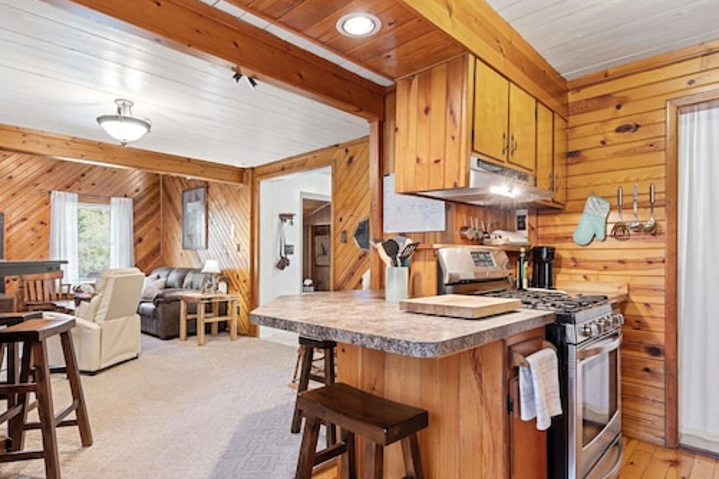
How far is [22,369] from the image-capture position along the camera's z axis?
236cm

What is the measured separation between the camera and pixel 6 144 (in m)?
4.05

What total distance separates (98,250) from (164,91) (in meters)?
5.20

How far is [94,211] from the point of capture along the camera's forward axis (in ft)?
23.6

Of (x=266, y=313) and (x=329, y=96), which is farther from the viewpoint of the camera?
(x=329, y=96)

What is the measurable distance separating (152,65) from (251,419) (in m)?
2.50

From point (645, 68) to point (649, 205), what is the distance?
86 centimetres

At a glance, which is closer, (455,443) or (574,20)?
(455,443)

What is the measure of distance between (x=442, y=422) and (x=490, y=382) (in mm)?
248

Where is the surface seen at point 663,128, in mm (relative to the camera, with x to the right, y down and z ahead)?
(1857, -676, 2672)

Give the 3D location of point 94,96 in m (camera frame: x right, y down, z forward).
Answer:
(-2.09, -1.12, 3.28)

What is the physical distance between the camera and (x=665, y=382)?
8.53 feet

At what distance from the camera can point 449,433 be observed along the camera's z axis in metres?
1.52

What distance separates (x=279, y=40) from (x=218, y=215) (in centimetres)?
471

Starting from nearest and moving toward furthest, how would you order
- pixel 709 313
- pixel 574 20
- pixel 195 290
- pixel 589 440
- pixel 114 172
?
pixel 589 440 → pixel 574 20 → pixel 709 313 → pixel 195 290 → pixel 114 172

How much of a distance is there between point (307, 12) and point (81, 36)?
157 centimetres

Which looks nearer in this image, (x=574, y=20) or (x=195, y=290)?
(x=574, y=20)

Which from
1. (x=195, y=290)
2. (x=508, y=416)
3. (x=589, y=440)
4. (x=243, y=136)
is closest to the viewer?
(x=508, y=416)

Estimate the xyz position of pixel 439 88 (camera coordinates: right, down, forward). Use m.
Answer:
(0.39, -0.75, 2.13)

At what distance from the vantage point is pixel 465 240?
2.61 metres

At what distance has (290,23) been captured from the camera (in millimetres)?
1756

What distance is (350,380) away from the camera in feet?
5.97

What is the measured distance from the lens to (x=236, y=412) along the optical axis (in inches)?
122
